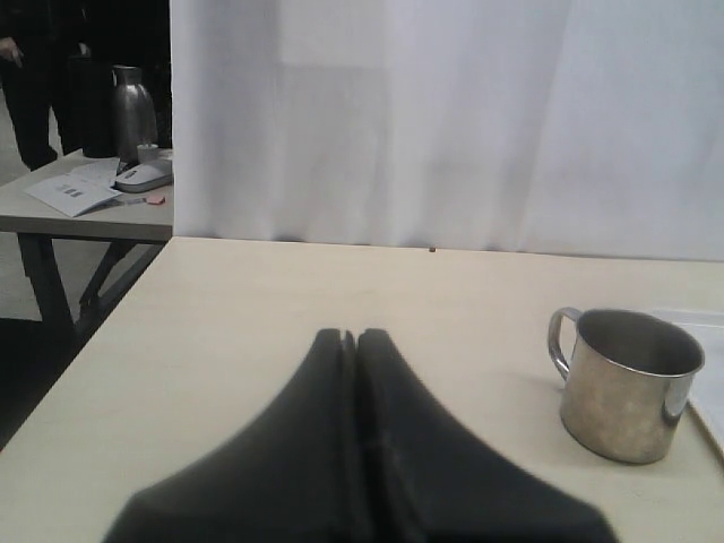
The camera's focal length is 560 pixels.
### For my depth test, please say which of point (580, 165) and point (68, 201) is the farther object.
point (68, 201)

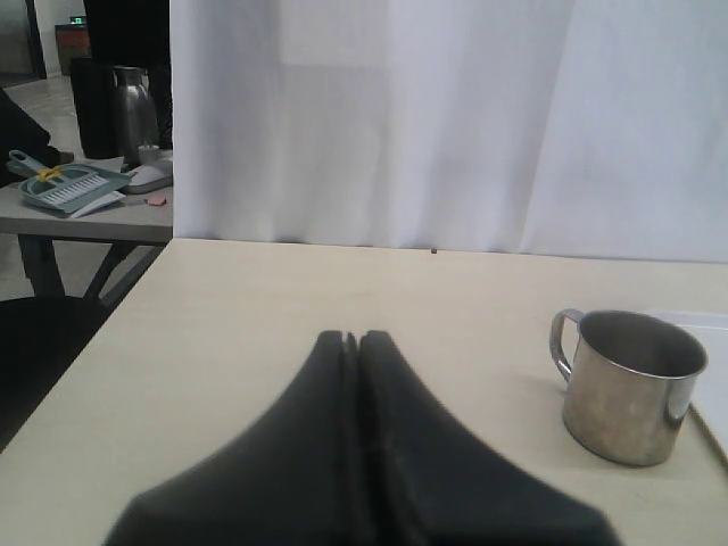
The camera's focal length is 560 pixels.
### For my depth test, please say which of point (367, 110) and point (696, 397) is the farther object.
point (367, 110)

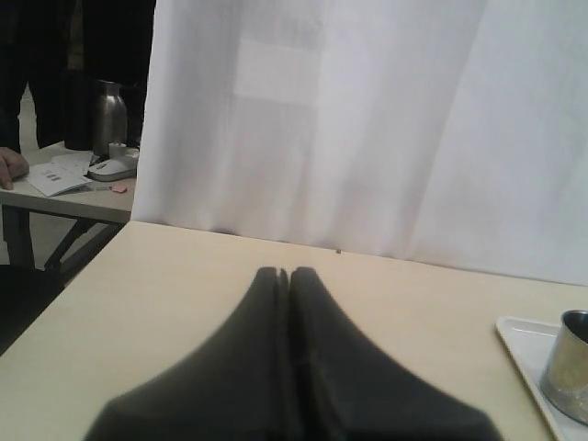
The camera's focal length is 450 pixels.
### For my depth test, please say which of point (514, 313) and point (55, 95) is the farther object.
point (55, 95)

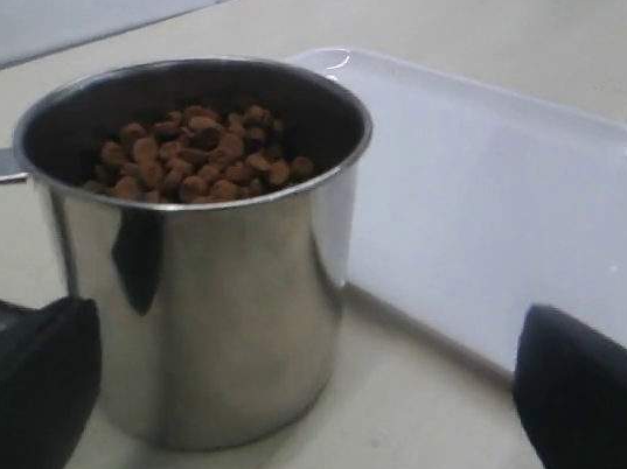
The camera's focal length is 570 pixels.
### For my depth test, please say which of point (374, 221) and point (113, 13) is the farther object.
point (113, 13)

